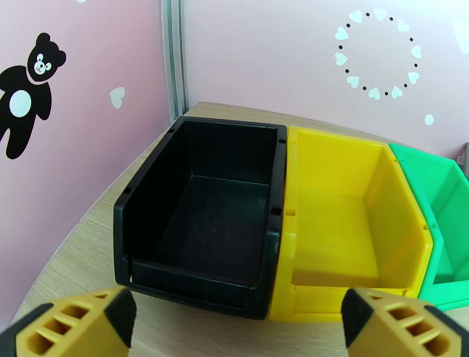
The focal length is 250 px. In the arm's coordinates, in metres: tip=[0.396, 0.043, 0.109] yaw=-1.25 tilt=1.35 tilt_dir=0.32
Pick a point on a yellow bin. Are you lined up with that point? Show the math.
Yellow bin: pixel (355, 229)
Where the gripper would land if it went straight down: (237, 349)
Error right in the picture: about 0.129 m
Error up in the picture: about 0.115 m
Picture right, in the arm's axes = (cos(yaw), sin(yaw)) = (cos(-1.25), sin(-1.25)) = (0.315, -0.949)
Picture up, in the arm's axes = (-sin(yaw), cos(yaw)) = (0.949, 0.315)
Move = error right * picture right + error up * picture up = 0.129 * (0.315, -0.949) + 0.115 * (0.949, 0.315) = (0.150, -0.086) m
New position = tip + move = (0.396, 0.043) + (0.150, -0.086) = (0.546, -0.043) m
Length of the move = sqrt(0.150^2 + (-0.086)^2) = 0.173 m
Lined up (within 0.02 m)? 0.173 >= 0.02, so no
